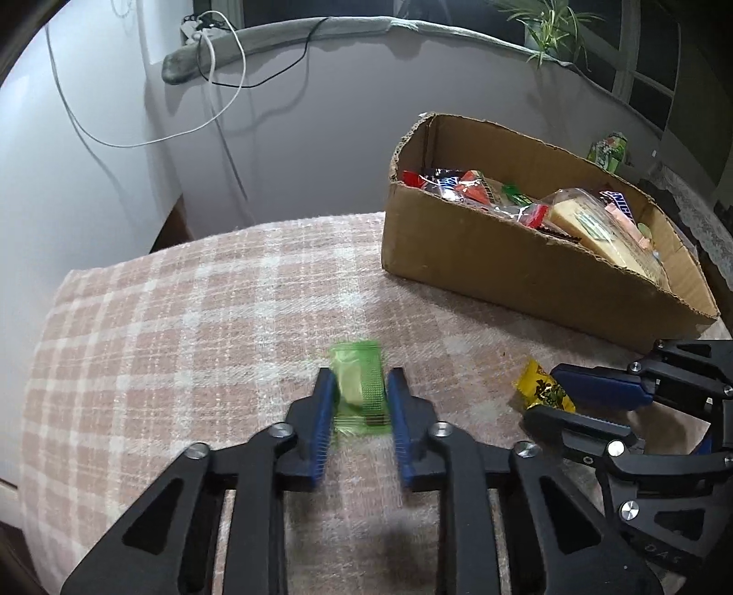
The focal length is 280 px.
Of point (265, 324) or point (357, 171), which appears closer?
point (265, 324)

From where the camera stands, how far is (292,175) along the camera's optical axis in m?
0.535

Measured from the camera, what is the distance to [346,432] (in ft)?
0.362

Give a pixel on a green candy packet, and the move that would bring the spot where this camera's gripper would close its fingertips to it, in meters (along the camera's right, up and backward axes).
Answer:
(355, 361), offset (-0.002, 0.009, 0.005)

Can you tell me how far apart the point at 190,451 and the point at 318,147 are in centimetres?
56.2

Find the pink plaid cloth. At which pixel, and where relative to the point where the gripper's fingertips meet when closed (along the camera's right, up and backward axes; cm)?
[183,320], offset (-10.5, 2.5, -1.2)

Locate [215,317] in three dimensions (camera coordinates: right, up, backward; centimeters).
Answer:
(-8.3, -0.8, -14.5)

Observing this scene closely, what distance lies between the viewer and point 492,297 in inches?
5.66

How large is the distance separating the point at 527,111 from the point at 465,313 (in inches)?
25.33

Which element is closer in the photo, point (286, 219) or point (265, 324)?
point (265, 324)

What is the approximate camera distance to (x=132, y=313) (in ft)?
0.476

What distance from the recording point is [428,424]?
8.3 cm

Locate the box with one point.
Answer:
(504, 270)

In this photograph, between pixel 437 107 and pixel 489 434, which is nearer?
pixel 489 434

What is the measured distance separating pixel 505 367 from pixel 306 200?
0.565 m

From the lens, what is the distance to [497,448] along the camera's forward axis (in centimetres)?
7.1

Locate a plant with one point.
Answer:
(547, 27)

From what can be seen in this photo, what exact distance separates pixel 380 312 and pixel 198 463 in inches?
4.40

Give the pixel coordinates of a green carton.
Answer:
(607,151)

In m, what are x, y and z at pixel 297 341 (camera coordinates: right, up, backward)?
(-0.032, -0.019, -0.137)

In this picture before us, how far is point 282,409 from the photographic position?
0.116m

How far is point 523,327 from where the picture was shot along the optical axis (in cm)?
14.2
